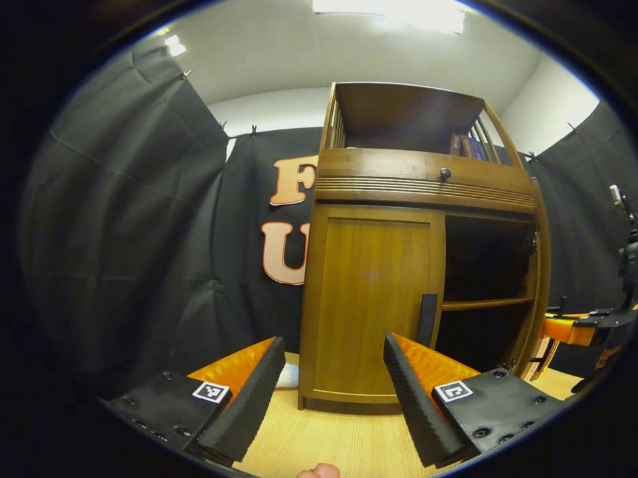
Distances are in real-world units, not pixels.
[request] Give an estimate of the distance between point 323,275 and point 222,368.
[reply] I'd say 34.0 cm.
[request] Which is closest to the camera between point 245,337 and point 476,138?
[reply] Point 476,138 is nearer.
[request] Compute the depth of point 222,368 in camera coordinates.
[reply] Roughly 9.1 cm.
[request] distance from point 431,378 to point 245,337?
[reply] ~111.5 cm
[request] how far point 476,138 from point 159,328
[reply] That's roughly 168.4 cm.
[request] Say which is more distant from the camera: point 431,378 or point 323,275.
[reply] I'd go with point 323,275.
